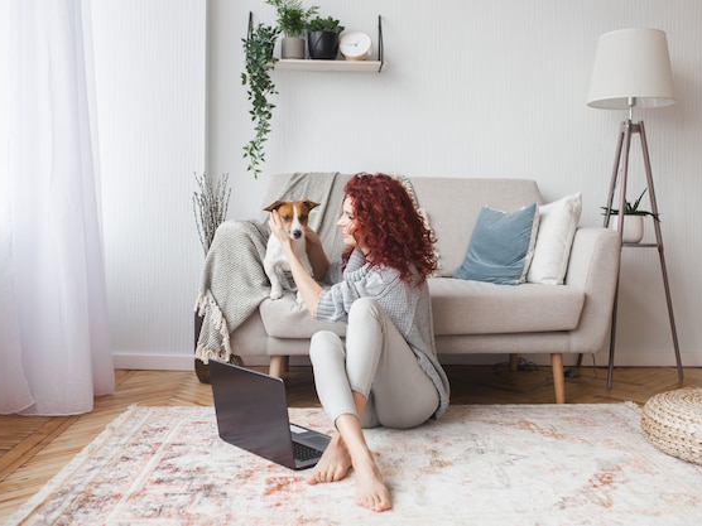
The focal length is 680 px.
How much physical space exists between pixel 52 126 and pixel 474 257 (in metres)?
1.66

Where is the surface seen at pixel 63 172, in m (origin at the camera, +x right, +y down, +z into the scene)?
(-1.00, -0.32, 2.39)

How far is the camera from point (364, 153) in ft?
10.8

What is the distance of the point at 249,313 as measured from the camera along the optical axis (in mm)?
2387

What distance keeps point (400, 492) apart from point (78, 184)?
5.26 ft

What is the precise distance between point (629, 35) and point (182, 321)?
236cm

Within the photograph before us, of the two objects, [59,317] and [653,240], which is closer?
[59,317]

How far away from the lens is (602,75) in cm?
297

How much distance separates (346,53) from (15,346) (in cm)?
187

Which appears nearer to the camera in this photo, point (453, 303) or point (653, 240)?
point (453, 303)

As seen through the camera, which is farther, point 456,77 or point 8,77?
point 456,77

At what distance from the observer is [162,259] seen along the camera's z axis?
318 cm

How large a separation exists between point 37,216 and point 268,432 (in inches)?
47.2

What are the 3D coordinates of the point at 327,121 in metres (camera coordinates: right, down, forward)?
(-0.11, -0.68, 3.27)

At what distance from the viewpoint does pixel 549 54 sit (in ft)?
10.9

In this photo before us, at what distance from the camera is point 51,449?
2.00 metres

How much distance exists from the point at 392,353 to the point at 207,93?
1894 millimetres

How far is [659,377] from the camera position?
309 centimetres

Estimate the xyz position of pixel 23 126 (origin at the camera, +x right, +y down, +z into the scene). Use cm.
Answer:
(-110, -46, 231)

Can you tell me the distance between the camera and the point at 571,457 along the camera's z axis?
1.88 meters

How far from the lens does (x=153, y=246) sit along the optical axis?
125 inches
